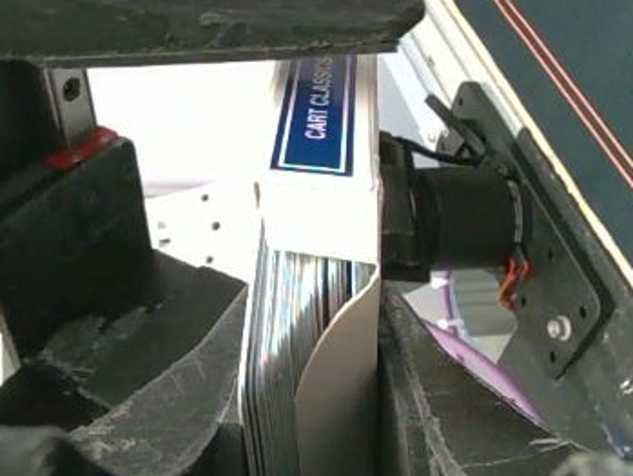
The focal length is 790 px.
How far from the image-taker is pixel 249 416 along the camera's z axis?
0.087 m

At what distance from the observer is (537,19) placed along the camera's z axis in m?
0.456

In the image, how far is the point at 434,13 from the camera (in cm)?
58.4

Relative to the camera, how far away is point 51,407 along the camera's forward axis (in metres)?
0.184

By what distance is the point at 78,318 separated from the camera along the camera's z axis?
0.209 metres

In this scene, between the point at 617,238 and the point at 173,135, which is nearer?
the point at 617,238

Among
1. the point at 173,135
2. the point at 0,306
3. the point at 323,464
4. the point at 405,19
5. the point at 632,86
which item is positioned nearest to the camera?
the point at 323,464

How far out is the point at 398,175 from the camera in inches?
16.68

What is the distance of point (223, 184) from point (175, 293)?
0.751 feet

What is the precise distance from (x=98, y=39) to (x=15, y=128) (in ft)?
0.257

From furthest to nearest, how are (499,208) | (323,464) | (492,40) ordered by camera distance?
(492,40) > (499,208) > (323,464)

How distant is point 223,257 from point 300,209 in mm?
313

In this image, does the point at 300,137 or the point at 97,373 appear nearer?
the point at 300,137

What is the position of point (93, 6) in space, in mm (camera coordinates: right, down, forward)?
(-34, -35, 118)

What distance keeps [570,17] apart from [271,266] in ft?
1.224

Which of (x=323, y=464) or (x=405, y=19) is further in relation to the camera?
(x=405, y=19)

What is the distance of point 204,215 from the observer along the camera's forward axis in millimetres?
429

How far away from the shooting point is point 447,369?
100 millimetres

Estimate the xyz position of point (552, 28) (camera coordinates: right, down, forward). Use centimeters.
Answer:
(13.5, -12.0, 44.4)

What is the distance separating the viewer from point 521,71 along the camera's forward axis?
1.563 ft

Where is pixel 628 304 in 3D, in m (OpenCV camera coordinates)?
(0.157, 0.033, 0.393)

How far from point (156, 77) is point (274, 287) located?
62.9 centimetres

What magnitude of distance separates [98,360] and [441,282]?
0.386m
